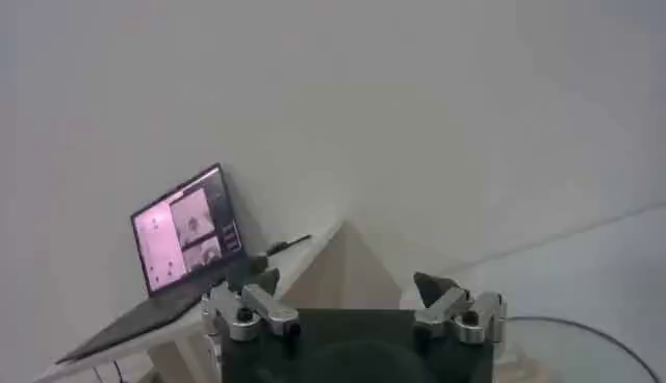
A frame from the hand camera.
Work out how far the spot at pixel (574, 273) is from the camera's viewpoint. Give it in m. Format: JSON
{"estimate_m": 0.522}
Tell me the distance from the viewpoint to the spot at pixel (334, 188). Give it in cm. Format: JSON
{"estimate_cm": 76.4}
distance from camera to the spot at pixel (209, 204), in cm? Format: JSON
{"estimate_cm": 84.6}
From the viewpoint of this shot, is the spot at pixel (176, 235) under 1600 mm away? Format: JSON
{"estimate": true}
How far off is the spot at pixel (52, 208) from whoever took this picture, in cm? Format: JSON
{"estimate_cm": 110.9}
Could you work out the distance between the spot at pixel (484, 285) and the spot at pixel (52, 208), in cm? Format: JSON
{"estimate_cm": 128.7}
